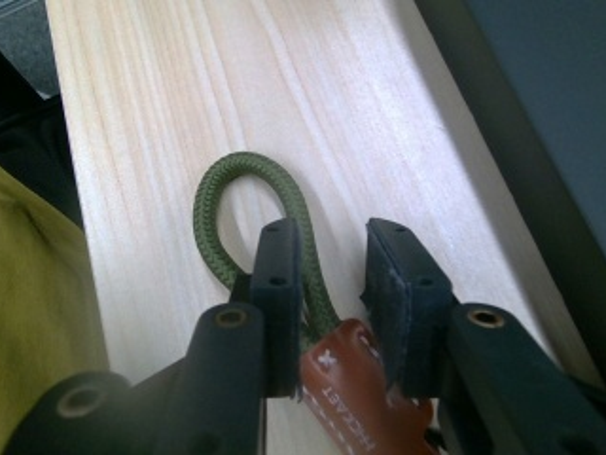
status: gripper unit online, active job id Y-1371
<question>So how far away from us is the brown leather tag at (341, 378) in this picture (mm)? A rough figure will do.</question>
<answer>84 mm</answer>
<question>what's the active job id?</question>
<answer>the active job id is Y-1371.</answer>
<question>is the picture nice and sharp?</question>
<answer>not really, it's a bit soft and grainy.</answer>
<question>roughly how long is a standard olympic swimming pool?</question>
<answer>it's 50 metres long.</answer>
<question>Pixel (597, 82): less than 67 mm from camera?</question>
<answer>No</answer>
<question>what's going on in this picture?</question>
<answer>a dark two-fingered gripper is positioned over a looped green cord with a stitched brown leather piece, lying on a pale wooden surface.</answer>
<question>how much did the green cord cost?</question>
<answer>i can't tell what it cost from a photo.</answer>
